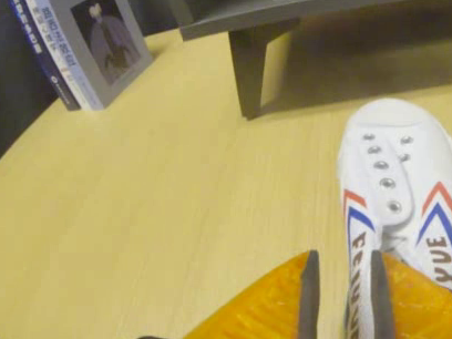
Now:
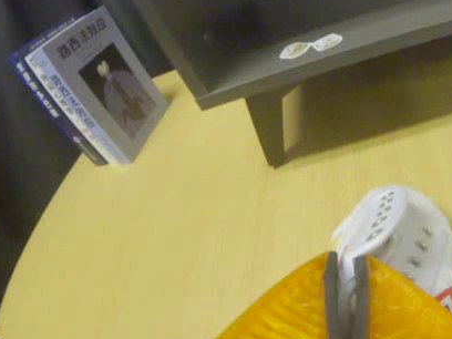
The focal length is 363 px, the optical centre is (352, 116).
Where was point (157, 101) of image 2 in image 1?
[143, 54]
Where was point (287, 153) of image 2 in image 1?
[263, 107]
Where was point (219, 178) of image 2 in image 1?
[188, 128]
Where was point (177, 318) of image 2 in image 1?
[116, 263]
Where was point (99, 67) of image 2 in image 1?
[91, 8]
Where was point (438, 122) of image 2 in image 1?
[421, 92]
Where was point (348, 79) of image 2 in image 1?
[336, 47]
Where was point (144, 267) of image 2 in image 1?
[93, 210]
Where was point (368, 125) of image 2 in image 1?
[349, 89]
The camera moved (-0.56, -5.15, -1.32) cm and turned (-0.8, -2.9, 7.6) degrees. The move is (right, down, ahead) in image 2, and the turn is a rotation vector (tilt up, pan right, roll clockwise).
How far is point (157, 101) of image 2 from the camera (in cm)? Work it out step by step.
In image 1: (143, 54)
Lens distortion: too large to triangulate
Depth by eye ≈ 56.6 cm
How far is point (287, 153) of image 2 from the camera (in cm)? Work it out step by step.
In image 1: (263, 107)
Lens distortion: too large to triangulate
Depth by eye ≈ 40.4 cm
